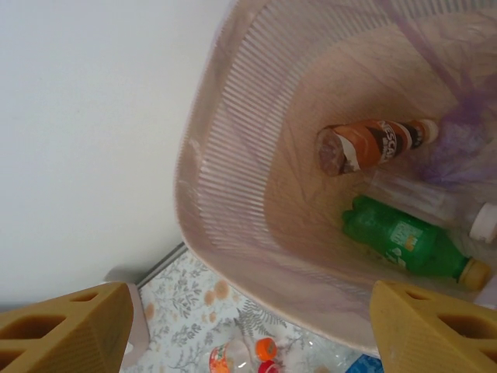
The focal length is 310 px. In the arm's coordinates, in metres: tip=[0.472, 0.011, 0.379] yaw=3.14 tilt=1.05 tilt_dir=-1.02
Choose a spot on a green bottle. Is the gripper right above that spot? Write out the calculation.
Green bottle: pixel (404, 241)
Where the gripper would land: (469, 302)
Gap right in the picture ~ -0.040 m
Gap up in the picture ~ 0.067 m
Picture right, in the arm's axes = (cos(yaw), sin(yaw)) = (cos(3.14), sin(3.14)) = (-1.000, 0.002)
Picture up, in the arm's axes = (-sin(yaw), cos(yaw)) = (-0.002, -1.000)
Move = gap right * picture right + gap up * picture up = -0.040 * (-1.000, 0.002) + 0.067 * (-0.002, -1.000) = (0.040, -0.067) m
Goal = tip + move = (0.472, 0.011) + (0.040, -0.067) = (0.512, -0.056) m
Length of the move = sqrt(0.040**2 + (-0.067)**2) = 0.078 m
Lined up (within 0.02 m)? 0.078 >= 0.02, so no
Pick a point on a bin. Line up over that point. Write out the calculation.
Bin: pixel (233, 194)
Where the gripper would land: (469, 302)
Gap right in the picture ~ -0.127 m
Gap up in the picture ~ 0.096 m
Picture right, in the arm's axes = (cos(yaw), sin(yaw)) = (cos(3.14), sin(3.14)) = (-1.000, 0.002)
Picture up, in the arm's axes = (-sin(yaw), cos(yaw)) = (-0.002, -1.000)
Move = gap right * picture right + gap up * picture up = -0.127 * (-1.000, 0.002) + 0.096 * (-0.002, -1.000) = (0.127, -0.096) m
Goal = tip + move = (0.472, 0.011) + (0.127, -0.096) = (0.599, -0.085) m
Length of the move = sqrt(0.127**2 + (-0.096)**2) = 0.159 m
Lined up before moving (within 0.02 m)? 0.159 >= 0.02, so no
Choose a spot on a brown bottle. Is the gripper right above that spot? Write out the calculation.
Brown bottle: pixel (373, 144)
Where the gripper would land: (469, 302)
Gap right in the picture ~ -0.033 m
Gap up in the picture ~ 0.163 m
Picture right, in the arm's axes = (cos(yaw), sin(yaw)) = (cos(3.14), sin(3.14)) = (-1.000, 0.002)
Picture up, in the arm's axes = (-sin(yaw), cos(yaw)) = (-0.002, -1.000)
Move = gap right * picture right + gap up * picture up = -0.033 * (-1.000, 0.002) + 0.163 * (-0.002, -1.000) = (0.033, -0.163) m
Goal = tip + move = (0.472, 0.011) + (0.033, -0.163) = (0.505, -0.152) m
Length of the move = sqrt(0.033**2 + (-0.163)**2) = 0.166 m
Lined up (within 0.02 m)? 0.166 >= 0.02, so no
